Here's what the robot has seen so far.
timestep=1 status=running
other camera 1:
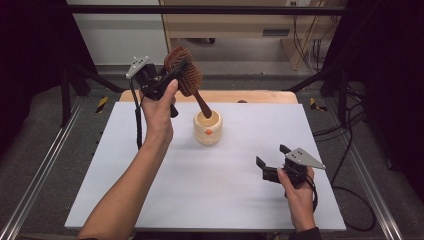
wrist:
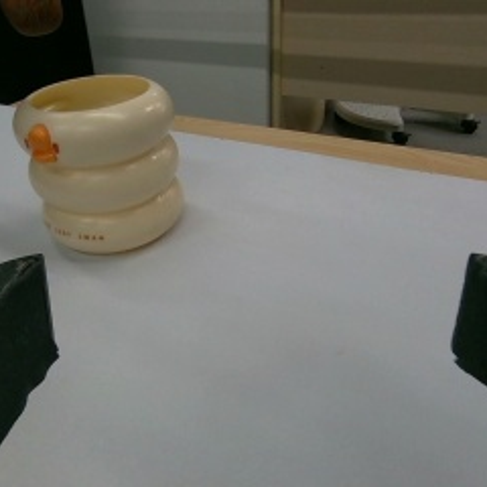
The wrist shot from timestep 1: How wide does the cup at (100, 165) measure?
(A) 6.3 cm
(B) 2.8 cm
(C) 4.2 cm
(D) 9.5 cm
(D)
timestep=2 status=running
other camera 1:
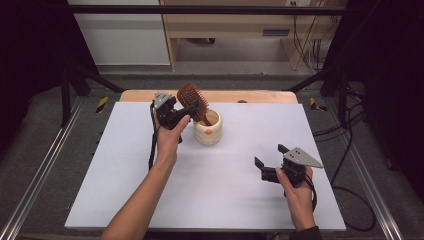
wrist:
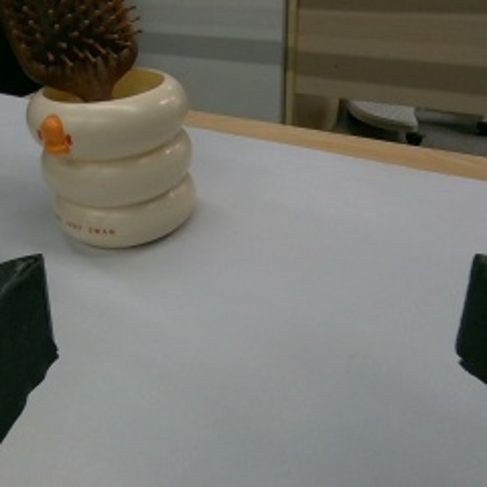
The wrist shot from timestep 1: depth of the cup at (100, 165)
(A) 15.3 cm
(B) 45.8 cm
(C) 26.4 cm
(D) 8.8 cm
(C)
